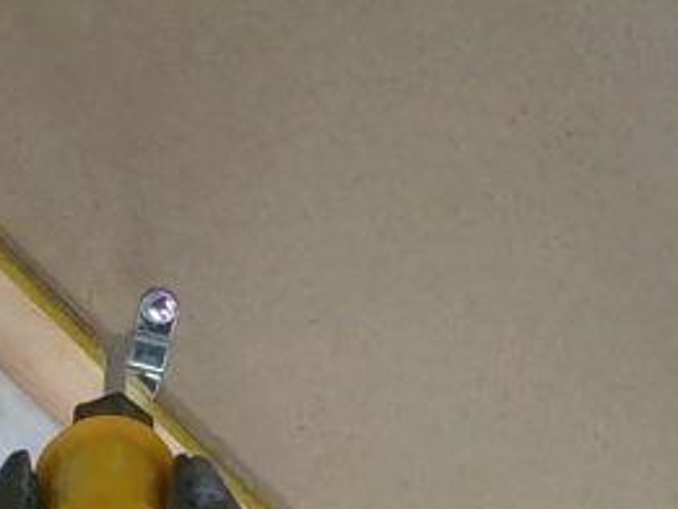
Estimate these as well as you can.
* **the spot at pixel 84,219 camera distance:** 21.9 centimetres.
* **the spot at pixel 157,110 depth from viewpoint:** 21.6 centimetres.
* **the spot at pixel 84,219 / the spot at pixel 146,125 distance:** 2.2 centimetres.
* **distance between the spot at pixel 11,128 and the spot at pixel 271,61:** 5.2 centimetres.
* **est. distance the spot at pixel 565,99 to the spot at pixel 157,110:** 7.7 centimetres.
